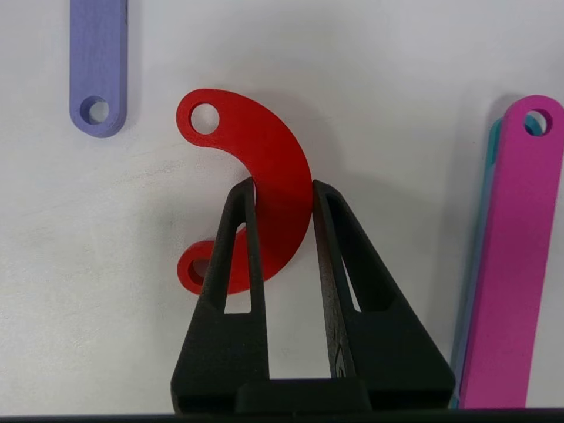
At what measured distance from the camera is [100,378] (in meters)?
0.132

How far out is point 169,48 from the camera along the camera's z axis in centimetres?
13.6

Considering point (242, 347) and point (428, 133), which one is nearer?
point (242, 347)

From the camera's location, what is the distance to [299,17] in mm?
139

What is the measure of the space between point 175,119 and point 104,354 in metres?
0.089

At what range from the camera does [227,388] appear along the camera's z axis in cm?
6.4

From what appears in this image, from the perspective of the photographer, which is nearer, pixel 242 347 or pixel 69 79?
pixel 242 347

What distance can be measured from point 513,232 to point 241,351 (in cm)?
10.4

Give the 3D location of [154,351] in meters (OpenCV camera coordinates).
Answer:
(-0.046, 0.050, 0.133)

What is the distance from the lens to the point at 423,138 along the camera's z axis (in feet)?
0.461

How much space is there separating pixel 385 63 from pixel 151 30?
0.284 feet

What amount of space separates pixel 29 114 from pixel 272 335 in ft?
0.393

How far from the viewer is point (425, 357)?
2.79 inches

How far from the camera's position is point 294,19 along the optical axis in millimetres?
139

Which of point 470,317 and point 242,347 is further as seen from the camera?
point 470,317

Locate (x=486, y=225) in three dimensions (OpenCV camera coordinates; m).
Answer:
(0.069, 0.005, 0.133)

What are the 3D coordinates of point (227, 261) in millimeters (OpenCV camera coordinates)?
(-14, 13, 96)

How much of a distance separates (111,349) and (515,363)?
5.41 inches

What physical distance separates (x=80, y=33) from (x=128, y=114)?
3.2 cm

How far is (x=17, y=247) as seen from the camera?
0.131m

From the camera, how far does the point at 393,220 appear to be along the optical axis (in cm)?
13.9
